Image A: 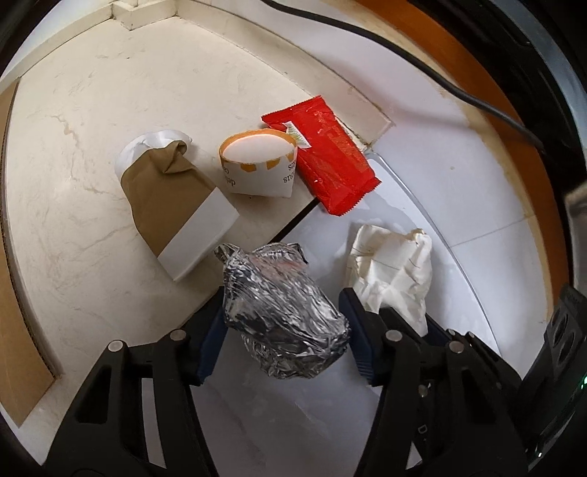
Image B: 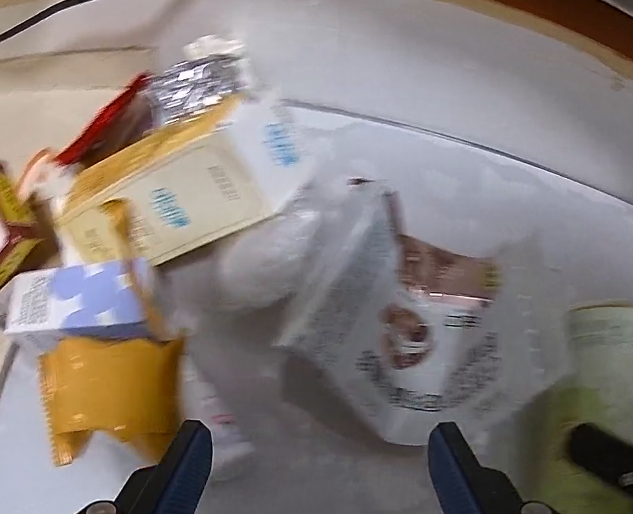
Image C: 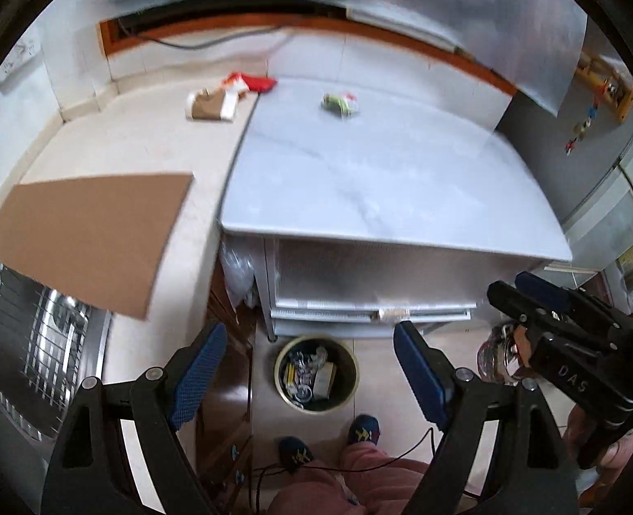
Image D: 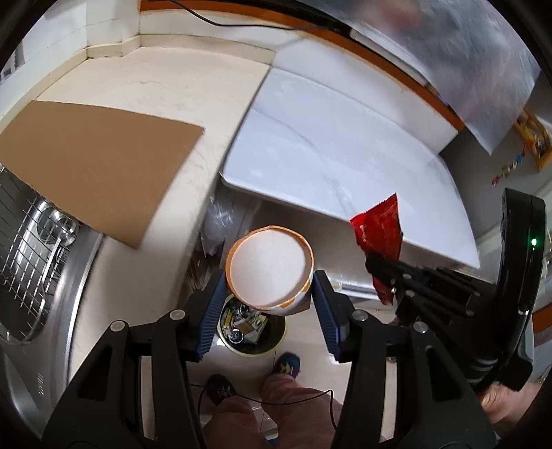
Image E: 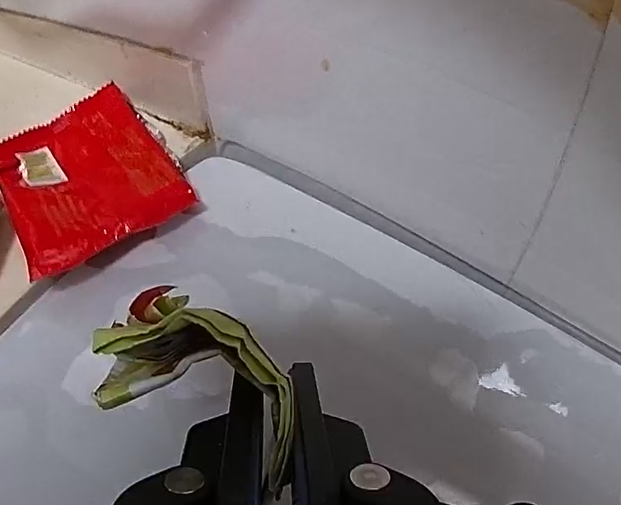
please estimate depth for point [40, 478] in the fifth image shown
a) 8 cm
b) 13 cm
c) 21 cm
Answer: b) 13 cm
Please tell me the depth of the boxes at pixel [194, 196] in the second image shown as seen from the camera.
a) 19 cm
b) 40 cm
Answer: a) 19 cm
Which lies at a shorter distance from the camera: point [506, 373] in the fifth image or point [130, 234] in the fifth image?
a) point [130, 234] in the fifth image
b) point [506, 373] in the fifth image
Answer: b) point [506, 373] in the fifth image
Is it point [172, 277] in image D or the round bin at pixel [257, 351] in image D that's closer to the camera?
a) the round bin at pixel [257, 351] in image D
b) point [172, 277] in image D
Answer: b) point [172, 277] in image D
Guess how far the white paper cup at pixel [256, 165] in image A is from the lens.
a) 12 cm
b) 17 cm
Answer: a) 12 cm
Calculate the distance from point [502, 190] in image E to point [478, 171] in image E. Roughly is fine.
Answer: 1 cm.
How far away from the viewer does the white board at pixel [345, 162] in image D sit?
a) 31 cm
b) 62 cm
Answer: a) 31 cm
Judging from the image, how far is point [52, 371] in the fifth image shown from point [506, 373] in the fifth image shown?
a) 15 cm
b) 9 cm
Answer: a) 15 cm
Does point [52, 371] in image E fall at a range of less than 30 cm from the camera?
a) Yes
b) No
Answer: a) Yes
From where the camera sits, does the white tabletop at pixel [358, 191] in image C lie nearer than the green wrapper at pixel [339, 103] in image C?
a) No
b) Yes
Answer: b) Yes
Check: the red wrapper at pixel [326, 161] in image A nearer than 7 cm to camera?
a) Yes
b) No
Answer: b) No
